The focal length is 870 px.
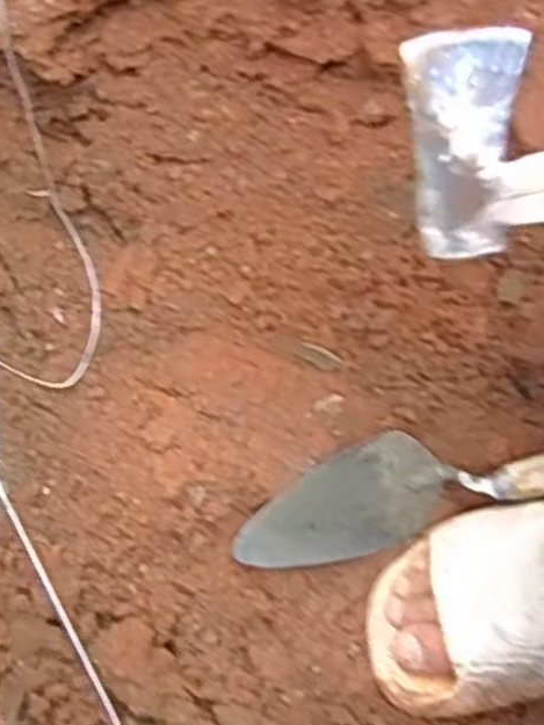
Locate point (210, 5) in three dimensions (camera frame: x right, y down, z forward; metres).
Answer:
(-0.038, -0.221, 0.521)

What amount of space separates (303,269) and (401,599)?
0.252 meters

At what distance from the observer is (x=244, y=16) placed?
52.6cm

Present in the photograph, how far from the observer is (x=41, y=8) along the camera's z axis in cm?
49.9

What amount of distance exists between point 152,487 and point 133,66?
30.7 cm

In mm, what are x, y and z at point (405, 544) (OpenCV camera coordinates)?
(98, 136, 700)

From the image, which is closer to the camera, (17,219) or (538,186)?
(538,186)

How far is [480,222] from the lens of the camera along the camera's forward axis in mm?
399

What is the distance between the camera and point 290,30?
524 millimetres

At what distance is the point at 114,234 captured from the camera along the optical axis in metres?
0.673

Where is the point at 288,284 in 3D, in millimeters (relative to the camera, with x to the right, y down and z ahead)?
(10, -59, 644)

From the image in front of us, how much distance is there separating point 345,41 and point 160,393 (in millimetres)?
294

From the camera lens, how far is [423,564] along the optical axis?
26.93 inches

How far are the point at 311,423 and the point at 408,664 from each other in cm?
17.9

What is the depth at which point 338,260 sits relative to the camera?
640 mm

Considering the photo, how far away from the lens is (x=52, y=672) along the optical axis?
0.676 metres

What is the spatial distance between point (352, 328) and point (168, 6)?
0.266 meters

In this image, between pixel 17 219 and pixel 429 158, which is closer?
pixel 429 158

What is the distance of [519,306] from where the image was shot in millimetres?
656

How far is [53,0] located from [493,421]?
442mm
